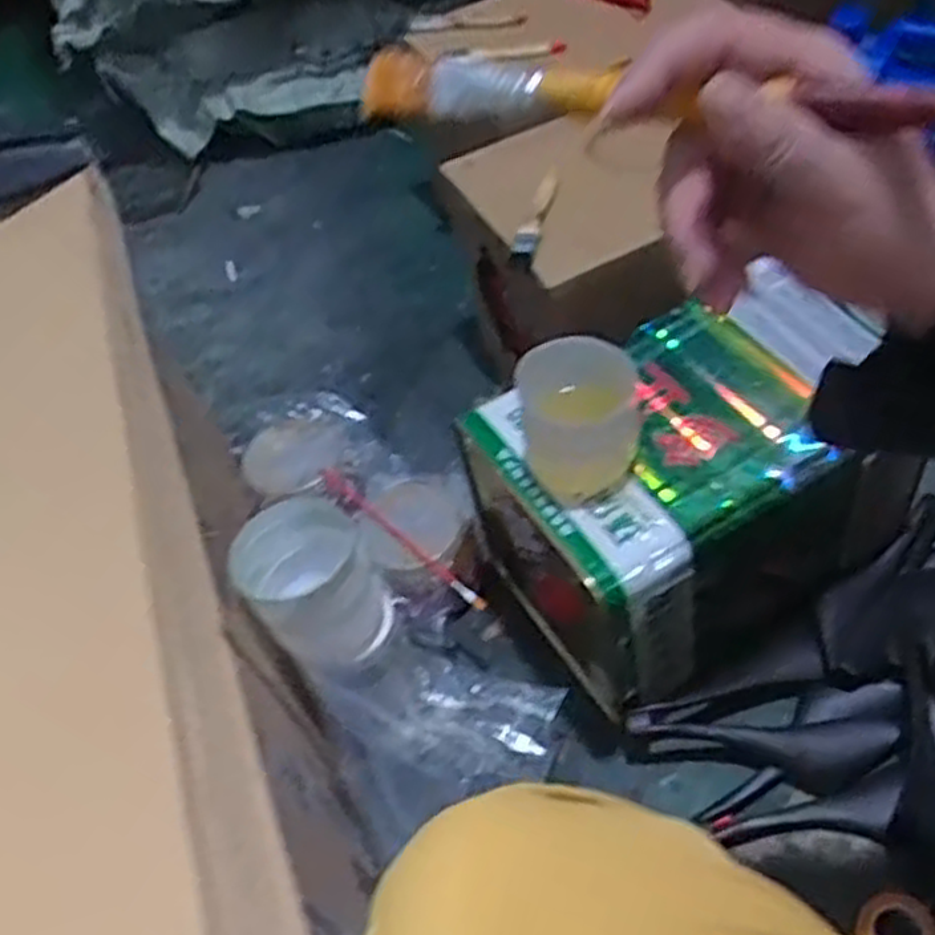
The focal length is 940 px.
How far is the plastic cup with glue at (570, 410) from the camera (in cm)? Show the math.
Edges: (578, 335), (578, 505)
Real size ≈ 13.4 cm
Size in the image = 505 − 335 = 170 px
Depth = focal length × real size ÷ size in the image = 940 × 13.4 ÷ 170 = 74.1 cm
